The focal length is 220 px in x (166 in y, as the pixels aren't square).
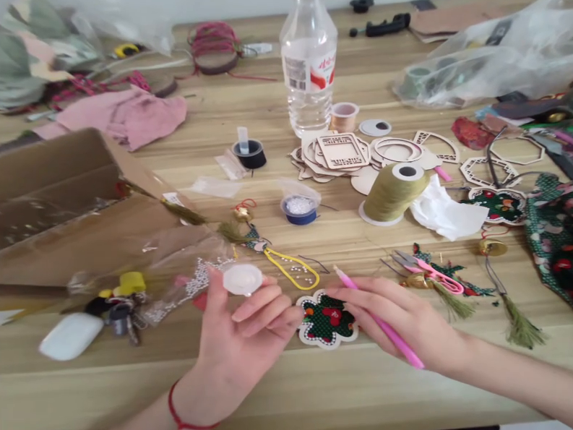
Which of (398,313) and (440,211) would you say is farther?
(440,211)

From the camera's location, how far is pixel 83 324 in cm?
28.1

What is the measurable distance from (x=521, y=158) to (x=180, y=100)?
0.62 metres

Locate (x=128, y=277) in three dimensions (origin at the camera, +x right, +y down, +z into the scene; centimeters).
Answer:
(-20.2, 10.8, 30.2)

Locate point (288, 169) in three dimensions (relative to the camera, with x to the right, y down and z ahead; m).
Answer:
(0.005, -0.100, 0.390)

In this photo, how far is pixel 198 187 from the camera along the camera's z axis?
0.39 metres

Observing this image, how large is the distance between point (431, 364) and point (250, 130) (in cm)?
49.7

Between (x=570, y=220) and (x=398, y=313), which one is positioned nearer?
(x=398, y=313)

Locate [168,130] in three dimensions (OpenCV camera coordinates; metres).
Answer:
(-0.221, -0.210, 0.470)

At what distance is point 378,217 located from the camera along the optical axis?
29.4cm

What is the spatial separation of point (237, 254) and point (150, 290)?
0.403 ft

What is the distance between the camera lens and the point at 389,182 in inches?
8.98

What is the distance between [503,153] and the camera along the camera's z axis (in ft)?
1.15

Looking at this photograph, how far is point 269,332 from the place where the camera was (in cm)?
20.0

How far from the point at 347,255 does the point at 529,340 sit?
0.747 ft

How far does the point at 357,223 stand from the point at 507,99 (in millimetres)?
454

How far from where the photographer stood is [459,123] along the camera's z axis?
1.299 feet

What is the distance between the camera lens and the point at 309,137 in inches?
14.58

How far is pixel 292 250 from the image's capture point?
1.000 feet

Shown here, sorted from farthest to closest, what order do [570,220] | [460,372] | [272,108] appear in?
1. [272,108]
2. [570,220]
3. [460,372]

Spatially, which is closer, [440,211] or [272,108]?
[440,211]

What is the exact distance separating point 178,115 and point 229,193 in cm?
25.3

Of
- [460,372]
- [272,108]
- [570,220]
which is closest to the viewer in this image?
[460,372]
